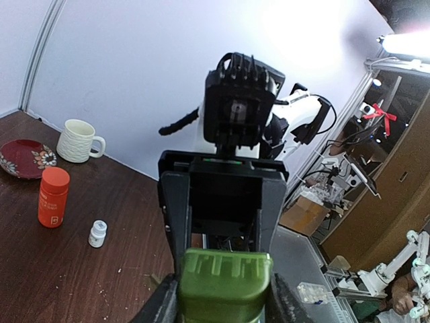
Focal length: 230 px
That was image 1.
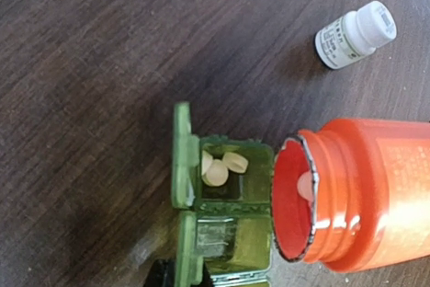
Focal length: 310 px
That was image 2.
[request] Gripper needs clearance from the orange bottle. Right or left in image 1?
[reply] right
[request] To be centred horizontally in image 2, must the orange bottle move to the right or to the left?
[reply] left
